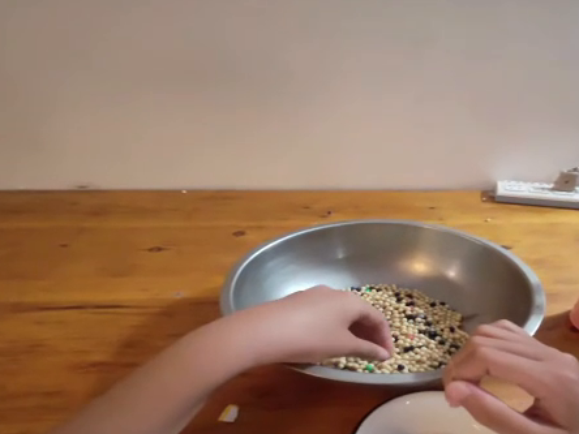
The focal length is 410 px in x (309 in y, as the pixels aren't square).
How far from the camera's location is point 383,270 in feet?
1.228

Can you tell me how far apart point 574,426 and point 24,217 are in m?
0.726

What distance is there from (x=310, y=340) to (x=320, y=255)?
0.172m

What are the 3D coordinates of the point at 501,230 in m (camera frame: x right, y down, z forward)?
(0.300, 0.021, 0.541)

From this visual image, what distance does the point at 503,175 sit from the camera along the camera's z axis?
2.193 feet

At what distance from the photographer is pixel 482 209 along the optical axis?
0.613 m

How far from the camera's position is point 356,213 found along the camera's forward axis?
62.0 centimetres

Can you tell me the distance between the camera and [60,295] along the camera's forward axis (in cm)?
46.5

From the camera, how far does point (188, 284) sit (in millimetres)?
462

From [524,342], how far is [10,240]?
2.030 feet

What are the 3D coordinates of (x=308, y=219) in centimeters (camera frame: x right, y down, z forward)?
(2.8, 0.5, 61.0)

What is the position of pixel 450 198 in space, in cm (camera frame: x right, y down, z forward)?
(26.7, -4.6, 66.5)

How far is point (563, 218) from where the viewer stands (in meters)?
0.569

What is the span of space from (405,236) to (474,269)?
0.246 feet

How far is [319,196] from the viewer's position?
2.291 ft

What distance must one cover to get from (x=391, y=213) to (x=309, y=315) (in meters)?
0.413

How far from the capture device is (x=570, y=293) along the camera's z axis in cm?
37.9
